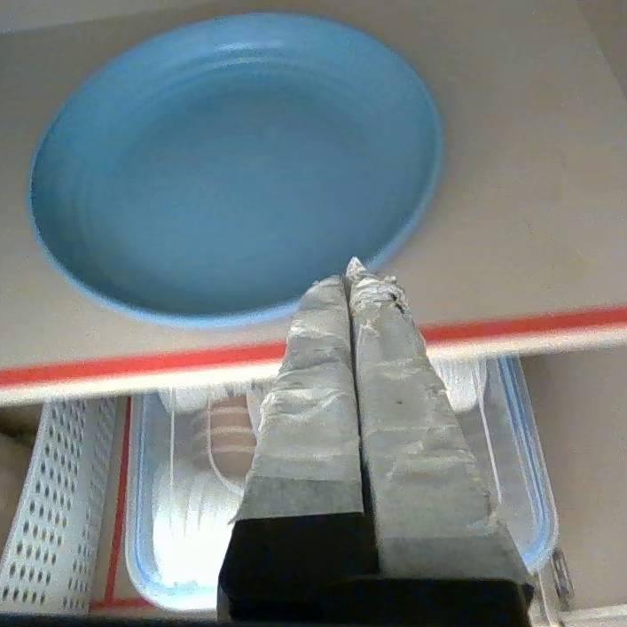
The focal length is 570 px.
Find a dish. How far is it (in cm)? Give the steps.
Location: (238, 165)
Opposite edges: (54, 262), (416, 72)
Span in the image = √((416 − 54)² + (262 − 72)²) = 409 px
Physical span ≈ 20.1 cm
Depth = focal length × physical span ÷ span in the image = 570 × 20.1 ÷ 409 = 28.0 cm
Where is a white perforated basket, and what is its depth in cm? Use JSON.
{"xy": [54, 506], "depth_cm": 51.4}
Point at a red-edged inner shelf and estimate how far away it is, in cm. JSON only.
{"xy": [574, 258], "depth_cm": 25.3}
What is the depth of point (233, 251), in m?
0.28
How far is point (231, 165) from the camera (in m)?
0.31
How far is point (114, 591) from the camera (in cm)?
61.1
